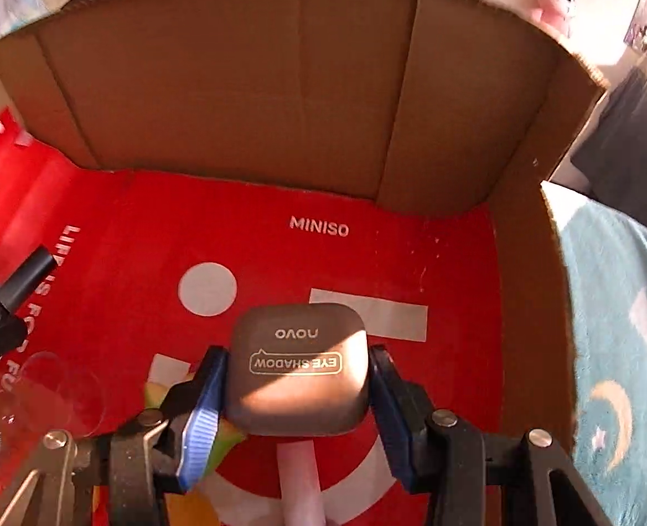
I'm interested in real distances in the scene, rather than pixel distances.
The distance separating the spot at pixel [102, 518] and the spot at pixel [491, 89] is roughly 27.9 cm.
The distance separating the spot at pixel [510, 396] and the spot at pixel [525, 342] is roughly 2.5 cm.
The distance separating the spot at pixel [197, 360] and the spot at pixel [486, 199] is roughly 18.5 cm.
